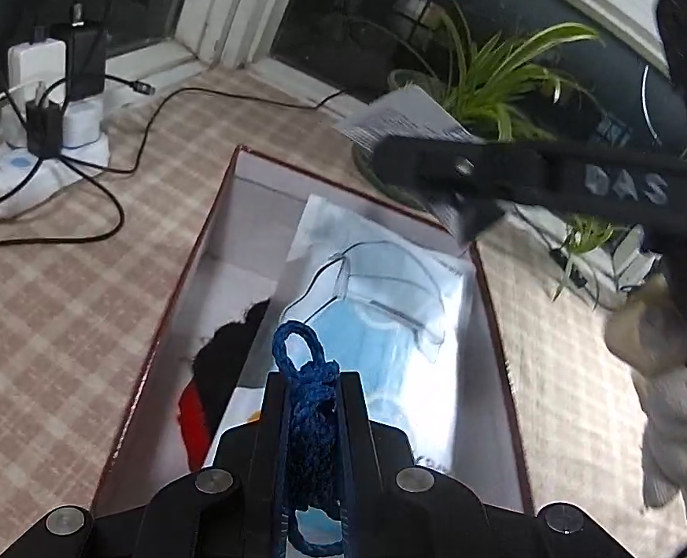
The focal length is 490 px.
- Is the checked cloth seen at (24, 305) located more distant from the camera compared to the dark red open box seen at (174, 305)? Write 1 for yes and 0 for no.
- 1
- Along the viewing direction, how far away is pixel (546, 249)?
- Approx. 66.1 centimeters
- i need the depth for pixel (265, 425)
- Approx. 9.6 centimeters
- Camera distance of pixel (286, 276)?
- Approx. 25.5 centimeters
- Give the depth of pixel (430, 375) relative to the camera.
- Approx. 23.8 centimeters
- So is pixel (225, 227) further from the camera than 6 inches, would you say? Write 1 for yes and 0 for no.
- 1
